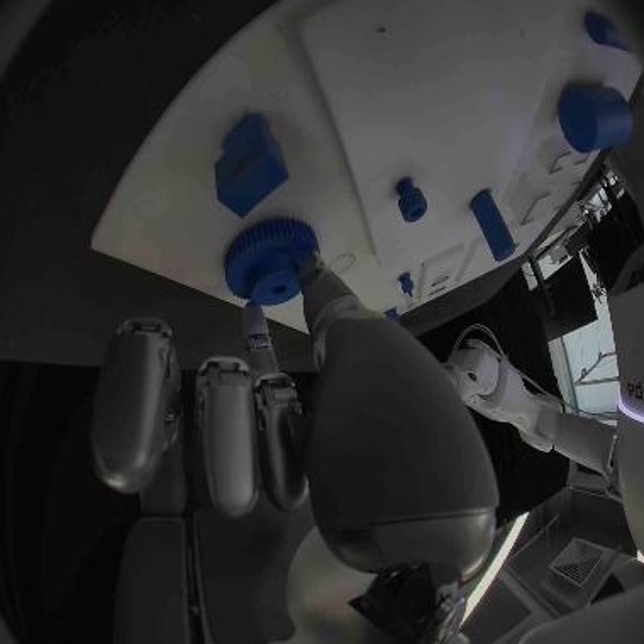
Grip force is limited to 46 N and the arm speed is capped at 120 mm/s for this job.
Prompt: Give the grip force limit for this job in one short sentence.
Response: The grip force limit is 46 N.

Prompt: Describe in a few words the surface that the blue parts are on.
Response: A white tabletop

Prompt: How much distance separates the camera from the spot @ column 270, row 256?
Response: 11.9 cm

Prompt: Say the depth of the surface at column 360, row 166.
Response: 8.7 cm

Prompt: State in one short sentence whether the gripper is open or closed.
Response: The gripper's thumb and index finger are closed on a blue gear.

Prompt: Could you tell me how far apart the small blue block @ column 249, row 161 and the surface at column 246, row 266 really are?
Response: 6.5 cm

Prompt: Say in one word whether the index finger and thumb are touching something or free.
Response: Touching

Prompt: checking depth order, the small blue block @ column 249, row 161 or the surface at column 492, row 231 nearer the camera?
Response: The small blue block @ column 249, row 161

